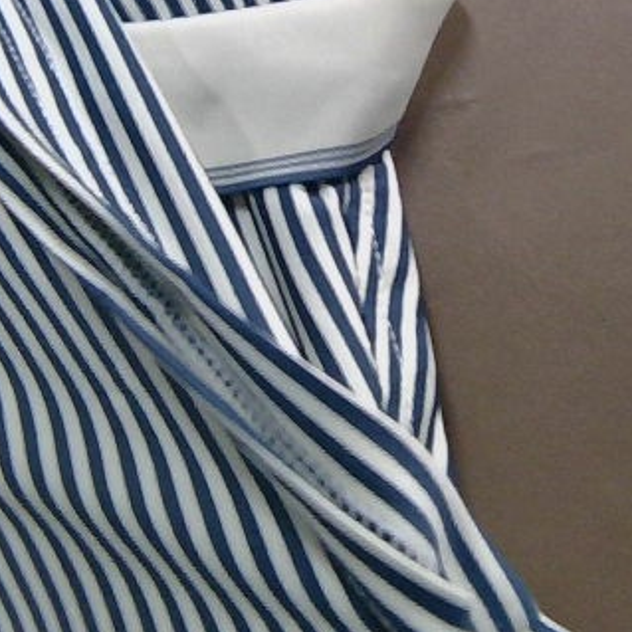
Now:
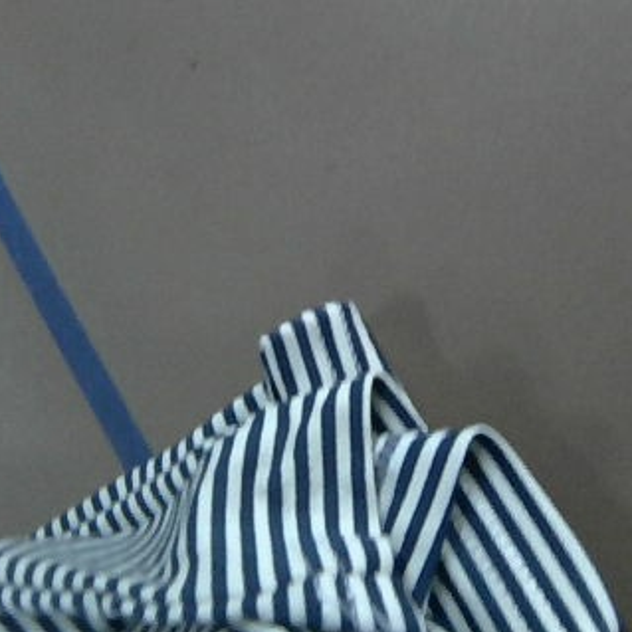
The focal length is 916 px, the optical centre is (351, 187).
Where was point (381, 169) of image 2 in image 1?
out of view
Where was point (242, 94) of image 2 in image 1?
out of view
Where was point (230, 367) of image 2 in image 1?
out of view
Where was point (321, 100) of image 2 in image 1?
out of view
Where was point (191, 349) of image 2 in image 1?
out of view
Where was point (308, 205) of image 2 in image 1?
out of view
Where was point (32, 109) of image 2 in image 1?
out of view
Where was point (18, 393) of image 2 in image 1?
out of view
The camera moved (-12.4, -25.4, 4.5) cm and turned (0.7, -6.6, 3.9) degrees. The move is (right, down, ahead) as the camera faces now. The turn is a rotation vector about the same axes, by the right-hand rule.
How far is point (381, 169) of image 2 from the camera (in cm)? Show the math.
In image 1: out of view, so can't triangulate
Estimated depth ≈ 23.1 cm
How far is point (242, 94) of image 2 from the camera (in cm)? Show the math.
In image 1: out of view, so can't triangulate
Estimated depth ≈ 24.7 cm
